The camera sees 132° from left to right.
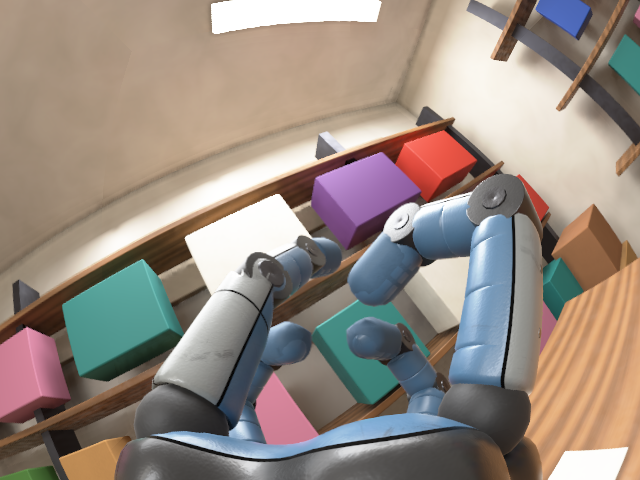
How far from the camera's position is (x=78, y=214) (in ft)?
4.248

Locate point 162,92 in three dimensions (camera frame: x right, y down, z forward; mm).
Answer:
(-822, -770, 1152)

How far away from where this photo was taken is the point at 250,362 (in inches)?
2.22

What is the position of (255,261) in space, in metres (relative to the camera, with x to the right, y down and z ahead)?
(-0.019, 0.006, 0.081)

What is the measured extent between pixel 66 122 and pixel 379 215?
62.56 inches

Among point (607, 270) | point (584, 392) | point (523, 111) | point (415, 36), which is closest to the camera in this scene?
point (584, 392)

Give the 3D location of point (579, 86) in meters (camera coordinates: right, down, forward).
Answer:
(1.432, -0.847, 0.885)

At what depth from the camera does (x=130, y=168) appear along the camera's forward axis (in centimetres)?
136.6

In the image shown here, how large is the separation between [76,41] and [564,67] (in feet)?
7.938

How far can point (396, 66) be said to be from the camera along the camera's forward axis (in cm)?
201.2

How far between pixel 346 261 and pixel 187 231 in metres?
0.679

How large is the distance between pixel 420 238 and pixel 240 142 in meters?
1.929

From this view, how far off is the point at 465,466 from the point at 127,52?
1516mm

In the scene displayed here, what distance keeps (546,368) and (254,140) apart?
2005mm

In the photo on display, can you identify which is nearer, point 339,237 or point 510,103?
point 339,237

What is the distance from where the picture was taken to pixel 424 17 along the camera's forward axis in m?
1.648

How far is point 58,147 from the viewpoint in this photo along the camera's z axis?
0.927m

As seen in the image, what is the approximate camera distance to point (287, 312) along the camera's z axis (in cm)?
106.2

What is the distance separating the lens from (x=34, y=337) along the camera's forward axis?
65.5cm

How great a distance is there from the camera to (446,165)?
139.1 cm

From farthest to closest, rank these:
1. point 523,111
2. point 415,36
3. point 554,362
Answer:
point 415,36 → point 523,111 → point 554,362

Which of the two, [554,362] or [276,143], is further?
[276,143]

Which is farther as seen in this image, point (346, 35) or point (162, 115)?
point (346, 35)
